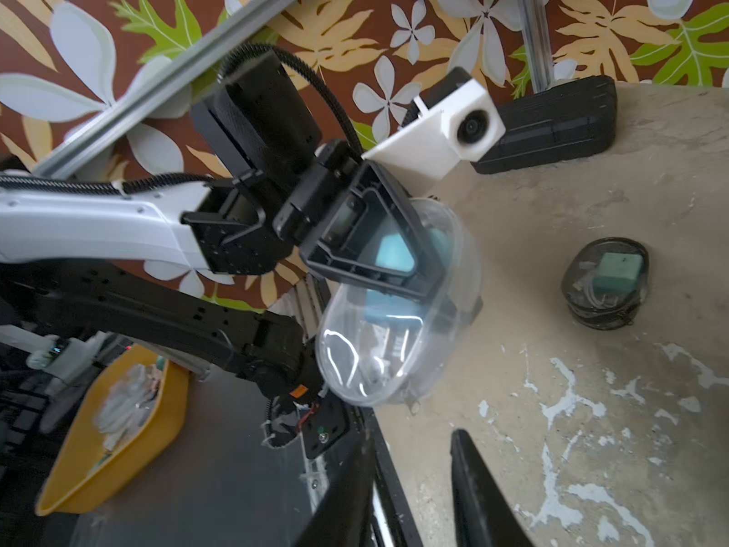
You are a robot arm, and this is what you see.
**Question:** fingertips to the teal plug block at pixel (x=616, y=278), forward component along the tool axis only in millimetres? Number only.
**Answer:** 247

**Question:** Is the teal plug block at pixel (x=616, y=278) leftward or rightward of the gripper?
**Answer:** right

